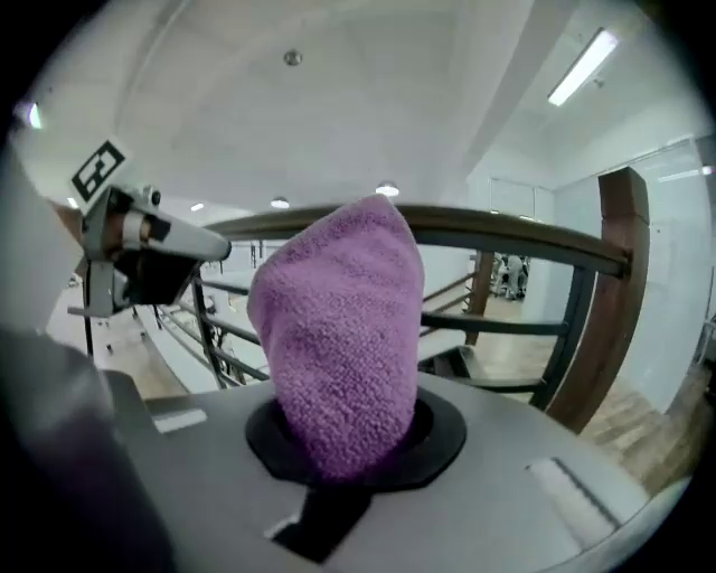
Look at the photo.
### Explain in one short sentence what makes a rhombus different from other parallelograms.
A rhombus is a parallelogram whose four sides are all equal in length.

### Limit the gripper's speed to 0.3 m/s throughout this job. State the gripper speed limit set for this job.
0.3 m/s

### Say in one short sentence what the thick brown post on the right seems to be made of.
The post seems to be made of wood.

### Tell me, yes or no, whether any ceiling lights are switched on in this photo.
Yes, some are on.

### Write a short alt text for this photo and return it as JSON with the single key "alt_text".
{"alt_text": "Fisheye view of a fuzzy purple cloth standing in a black holder on a grey surface, with a railing behind it."}

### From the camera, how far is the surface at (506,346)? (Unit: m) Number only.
1.48

